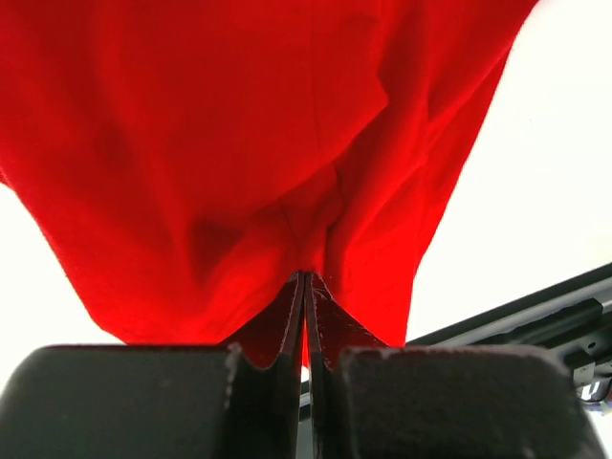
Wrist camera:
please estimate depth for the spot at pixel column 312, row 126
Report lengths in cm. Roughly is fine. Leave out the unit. 13
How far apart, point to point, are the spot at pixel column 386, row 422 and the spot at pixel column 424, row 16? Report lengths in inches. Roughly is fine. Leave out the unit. 6
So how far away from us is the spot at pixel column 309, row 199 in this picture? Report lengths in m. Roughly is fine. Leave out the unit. 0.15
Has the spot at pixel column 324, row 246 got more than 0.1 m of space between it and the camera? Yes
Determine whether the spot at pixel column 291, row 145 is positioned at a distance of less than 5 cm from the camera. No
